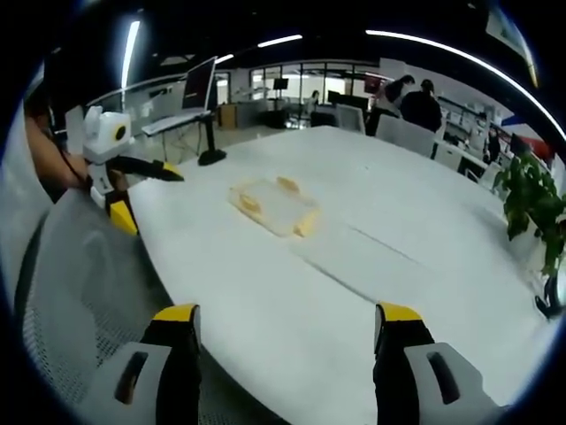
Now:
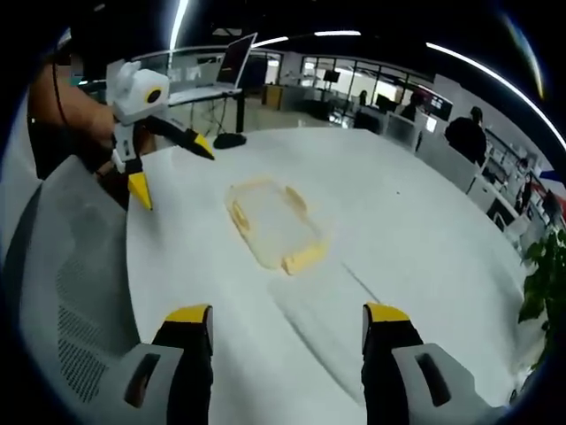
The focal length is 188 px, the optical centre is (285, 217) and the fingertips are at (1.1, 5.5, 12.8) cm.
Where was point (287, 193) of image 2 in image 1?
[279, 183]
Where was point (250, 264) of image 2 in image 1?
[267, 237]
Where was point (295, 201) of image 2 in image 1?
[288, 187]
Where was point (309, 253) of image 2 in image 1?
[313, 218]
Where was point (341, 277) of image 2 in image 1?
[344, 231]
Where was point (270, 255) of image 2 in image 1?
[282, 226]
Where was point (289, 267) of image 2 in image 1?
[302, 231]
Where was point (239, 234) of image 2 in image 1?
[249, 219]
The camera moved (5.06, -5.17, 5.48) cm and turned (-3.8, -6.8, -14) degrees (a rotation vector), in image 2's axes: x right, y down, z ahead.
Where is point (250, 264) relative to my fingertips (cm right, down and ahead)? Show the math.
Match in image 1: (267, 237)
Lens distortion: small
With the camera's turn undone = (267, 237) rotated by (3.8, 6.8, 14) degrees = (286, 222)
Parallax in y = 222 − 264 = -42 px
Pixels from centre = 222 − 217 = 5 px
Depth = (focal length × move down − pixels from centre × move ahead) ÷ parallax = (188 × (-5.17) − 5 × 5.48) ÷ (-42) = (-971.96 − 27.4) ÷ (-42) = -999.36 ÷ (-42) = 23.8 cm
Right of the camera ≈ -4.6 cm
Down from the camera ≈ 6.1 cm
From the fingertips = (right, down, depth) − fingertips = (-4.6, 6.1, 23.8) − (1.1, 5.5, 12.8) = (-5.7, 0.6, 11.0) cm
Between the fingers? no
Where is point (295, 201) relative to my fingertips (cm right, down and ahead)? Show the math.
Match in image 1: (288, 187)
Lens distortion: small
With the camera's turn undone = (288, 187) rotated by (3.8, 6.8, 14) degrees = (319, 178)
Parallax in x = 319 − 295 = 24 px
Pixels from centre = 319 − 285 = 34 px
Depth = (focal length × move right − pixels from centre × move ahead) ÷ parallax = (188 × 5.06 − 34 × 5.48) ÷ 24 = (951.28 − 186.32) ÷ 24 = 764.96 ÷ 24 = 31.9 cm
Right of the camera = (x − centre x) × depth ÷ focal length = (295 − 285) × 31.9 ÷ 188 = 1.7 cm
Down from the camera = (y − centre y) × depth ÷ focal length = (201 − 217) × 31.9 ÷ 188 = -2.7 cm
From the fingertips = (right, down, depth) − fingertips = (1.7, -2.7, 31.9) − (1.1, 5.5, 12.8) = (0.6, -8.2, 19.1) cm
Between the fingers? no
